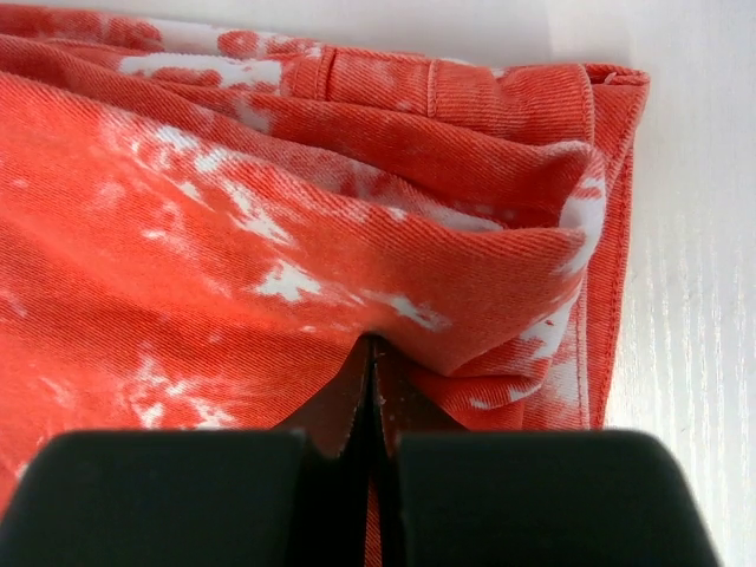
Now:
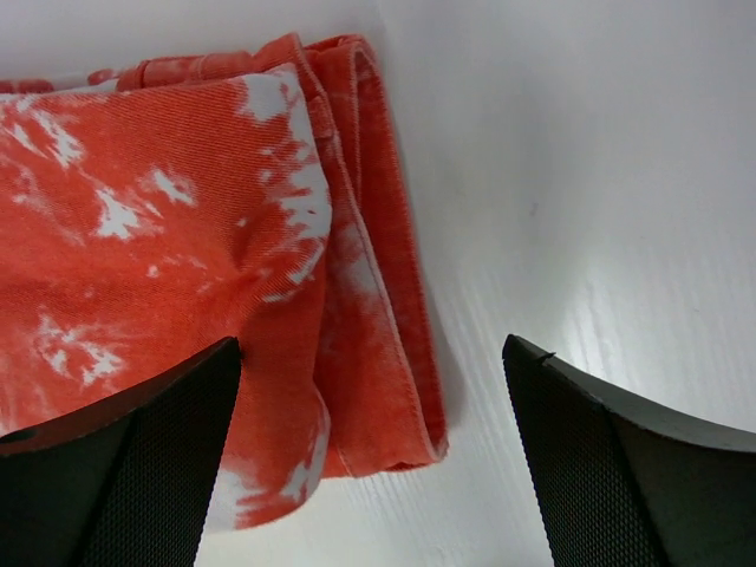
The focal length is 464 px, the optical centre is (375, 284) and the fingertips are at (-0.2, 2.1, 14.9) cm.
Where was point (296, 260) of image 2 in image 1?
[521, 382]
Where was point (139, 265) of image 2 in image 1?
[295, 323]
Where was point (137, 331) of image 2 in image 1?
[266, 389]
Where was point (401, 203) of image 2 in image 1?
[618, 296]
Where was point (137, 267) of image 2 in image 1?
[291, 324]
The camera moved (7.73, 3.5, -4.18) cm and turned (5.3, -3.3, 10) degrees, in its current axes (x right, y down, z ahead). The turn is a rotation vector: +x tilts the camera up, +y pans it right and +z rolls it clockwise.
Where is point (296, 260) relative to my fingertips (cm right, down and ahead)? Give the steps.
Match in image 1: (521, 382)
Lens distortion: small
With the camera's turn undone = (521, 382) rotated by (-5.3, 3.3, -10) degrees = (574, 400)
Parallax in x = 574 − 296 = 278 px
Pixels from centre = 574 − 375 = 199 px
Depth = (focal length × move right − pixels from centre × move ahead) / parallax = (464 × 7.73 − 199 × (-4.18)) / 278 = (3586.72 − (-831.82)) / 278 = 4418.54 / 278 = 15.9 cm
Right of the camera = (x − centre x) × depth / focal length = (296 − 375) × 15.9 / 464 = -2.7 cm
Down from the camera = (y − centre y) × depth / focal length = (260 − 284) × 15.9 / 464 = -0.8 cm
Offset = (right, down, depth) − fingertips = (-2.7, -0.8, 15.9) − (-0.2, 2.1, 14.9) = (-2.5, -2.9, 1.0) cm
If I closed now, would that point be between the fingertips? no
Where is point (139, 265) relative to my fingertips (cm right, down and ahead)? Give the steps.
Match in image 1: (295, 323)
Lens distortion: small
With the camera's turn undone = (295, 323) rotated by (-5.3, 3.3, -10) degrees = (333, 377)
Parallax in x = 333 − 139 = 194 px
Pixels from centre = 333 − 375 = -42 px
Depth = (focal length × move right − pixels from centre × move ahead) / parallax = (464 × 7.73 − (-42) × (-4.18)) / 194 = (3586.72 − 175.56) / 194 = 3411.16 / 194 = 17.6 cm
Right of the camera = (x − centre x) × depth / focal length = (139 − 375) × 17.6 / 464 = -9.0 cm
Down from the camera = (y − centre y) × depth / focal length = (265 − 284) × 17.6 / 464 = -0.7 cm
Offset = (right, down, depth) − fingertips = (-9.0, -0.7, 17.6) − (-0.2, 2.1, 14.9) = (-8.8, -2.8, 2.7) cm
If I closed now, would that point be between the fingertips? no
